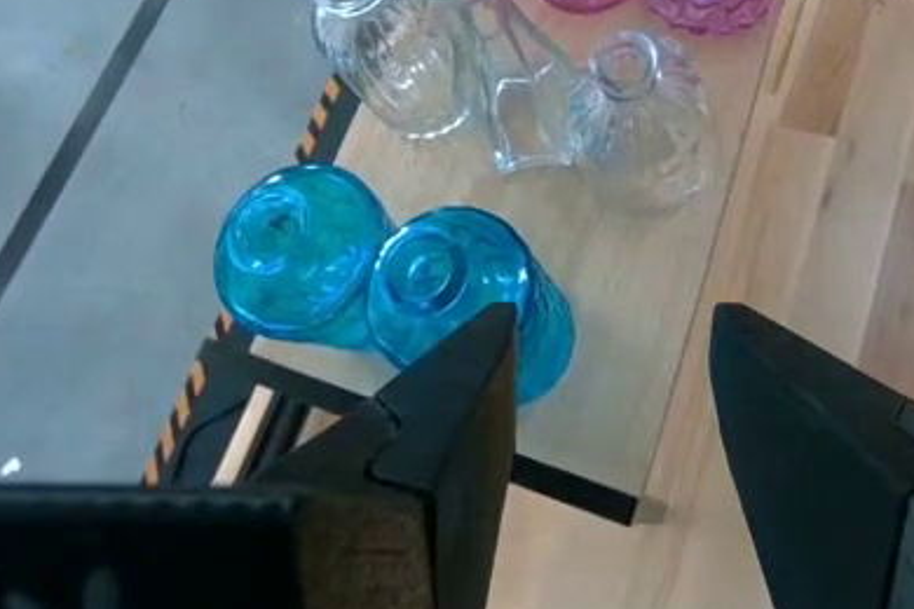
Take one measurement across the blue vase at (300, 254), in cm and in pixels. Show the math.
True size ≈ 6.6 cm
Edges: (286, 338), (317, 165)
Size in pixels = sqrt((317 - 286)^2 + (338 - 165)^2) = 176 px
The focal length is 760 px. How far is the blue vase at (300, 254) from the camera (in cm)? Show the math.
Depth = focal length * true size / size in pixels = 760 * 6.6 / 176 = 28.5 cm
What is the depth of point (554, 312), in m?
0.294
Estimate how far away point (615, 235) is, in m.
0.346
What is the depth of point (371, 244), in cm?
28.7
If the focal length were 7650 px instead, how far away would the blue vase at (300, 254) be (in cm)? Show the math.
Depth = focal length * true size / size in pixels = 7650 * 6.6 / 176 = 286.9 cm
